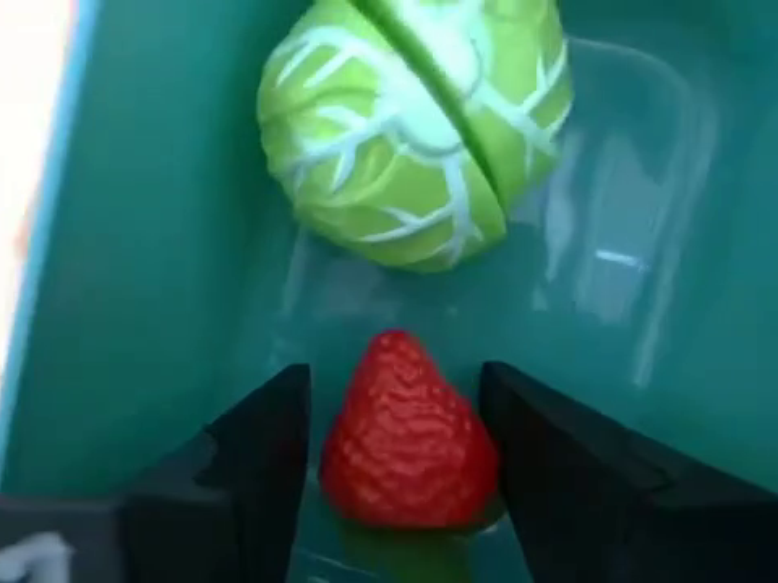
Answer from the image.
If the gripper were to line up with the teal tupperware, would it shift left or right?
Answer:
Going by the photo, right.
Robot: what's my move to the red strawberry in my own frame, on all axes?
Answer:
1 mm right, 2 mm down and 22 mm back to get there.
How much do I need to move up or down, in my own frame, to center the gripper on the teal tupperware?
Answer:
Approximately 19 mm up.
